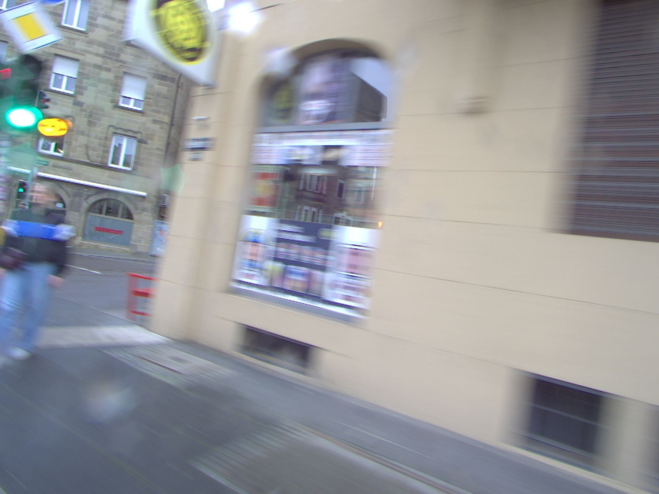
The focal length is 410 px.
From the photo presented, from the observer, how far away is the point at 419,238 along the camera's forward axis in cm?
390

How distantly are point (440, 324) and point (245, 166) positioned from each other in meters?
3.28

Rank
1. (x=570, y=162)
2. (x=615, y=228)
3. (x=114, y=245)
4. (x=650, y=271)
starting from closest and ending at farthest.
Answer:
(x=650, y=271) < (x=615, y=228) < (x=570, y=162) < (x=114, y=245)

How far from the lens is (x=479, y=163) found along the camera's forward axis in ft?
12.0

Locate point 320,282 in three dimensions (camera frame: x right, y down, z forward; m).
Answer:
(-0.10, 0.40, 4.73)

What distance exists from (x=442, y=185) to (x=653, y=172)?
64.6 inches

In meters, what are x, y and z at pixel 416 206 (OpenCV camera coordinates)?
(0.85, -0.39, 3.95)

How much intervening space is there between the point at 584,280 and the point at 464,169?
1.37 m

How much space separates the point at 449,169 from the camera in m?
3.81

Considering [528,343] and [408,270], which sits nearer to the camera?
[528,343]

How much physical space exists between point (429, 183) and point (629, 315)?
1.96 metres

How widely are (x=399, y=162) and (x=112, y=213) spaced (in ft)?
98.5

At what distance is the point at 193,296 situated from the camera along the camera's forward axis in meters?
5.51

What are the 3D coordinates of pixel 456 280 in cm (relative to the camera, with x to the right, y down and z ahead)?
(116, 30, 365)

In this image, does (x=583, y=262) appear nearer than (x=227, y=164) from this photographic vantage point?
Yes

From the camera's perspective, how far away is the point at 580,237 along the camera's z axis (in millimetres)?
3146

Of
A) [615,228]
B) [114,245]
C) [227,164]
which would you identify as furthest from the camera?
[114,245]

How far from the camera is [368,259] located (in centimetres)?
437

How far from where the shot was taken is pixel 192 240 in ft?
18.2

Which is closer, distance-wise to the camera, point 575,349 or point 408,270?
point 575,349

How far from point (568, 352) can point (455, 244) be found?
1.25 m

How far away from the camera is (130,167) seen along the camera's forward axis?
972 inches

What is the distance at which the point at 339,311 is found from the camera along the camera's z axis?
454 centimetres
